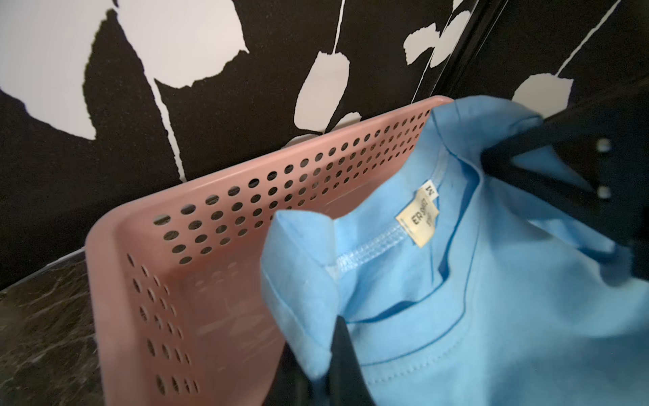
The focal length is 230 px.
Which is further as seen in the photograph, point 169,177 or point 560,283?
point 169,177

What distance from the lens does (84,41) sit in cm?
13.7

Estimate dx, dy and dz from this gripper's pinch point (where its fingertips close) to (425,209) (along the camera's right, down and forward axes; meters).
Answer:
(0.059, -0.044, 0.032)

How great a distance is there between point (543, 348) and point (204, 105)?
0.27 metres

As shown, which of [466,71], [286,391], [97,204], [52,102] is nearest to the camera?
[286,391]

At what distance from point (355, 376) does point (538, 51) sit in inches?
18.68

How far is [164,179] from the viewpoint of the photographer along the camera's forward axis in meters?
0.22

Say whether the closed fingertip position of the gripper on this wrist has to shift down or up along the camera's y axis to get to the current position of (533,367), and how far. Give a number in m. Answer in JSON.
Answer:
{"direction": "down", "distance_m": 0.024}

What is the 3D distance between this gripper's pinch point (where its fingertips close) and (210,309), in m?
0.12

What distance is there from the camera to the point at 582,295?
11.1 cm

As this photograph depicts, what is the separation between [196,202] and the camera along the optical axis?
0.15 m

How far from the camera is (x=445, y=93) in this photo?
431 mm

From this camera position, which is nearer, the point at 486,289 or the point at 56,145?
the point at 486,289

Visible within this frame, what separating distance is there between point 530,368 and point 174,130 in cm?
27.7

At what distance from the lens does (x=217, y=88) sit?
0.20m

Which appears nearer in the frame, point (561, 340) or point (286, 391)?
point (286, 391)

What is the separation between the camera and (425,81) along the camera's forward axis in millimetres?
404

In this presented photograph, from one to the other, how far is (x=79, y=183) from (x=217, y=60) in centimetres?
14.4

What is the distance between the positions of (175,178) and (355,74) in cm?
23.8

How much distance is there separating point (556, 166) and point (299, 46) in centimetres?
21.4

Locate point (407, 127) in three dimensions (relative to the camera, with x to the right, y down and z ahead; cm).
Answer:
(10.1, -7.5, 26.1)

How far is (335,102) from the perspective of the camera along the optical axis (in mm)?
300

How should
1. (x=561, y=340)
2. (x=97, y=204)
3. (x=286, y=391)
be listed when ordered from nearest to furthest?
1. (x=286, y=391)
2. (x=561, y=340)
3. (x=97, y=204)

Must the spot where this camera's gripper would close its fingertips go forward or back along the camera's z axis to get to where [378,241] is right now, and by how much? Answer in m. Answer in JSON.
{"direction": "forward", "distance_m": 0.029}

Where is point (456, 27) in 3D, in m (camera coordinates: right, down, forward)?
(0.218, -0.251, 0.359)

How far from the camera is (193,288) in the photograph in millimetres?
180

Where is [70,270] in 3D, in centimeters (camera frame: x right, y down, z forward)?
(-19.8, 5.5, 18.1)
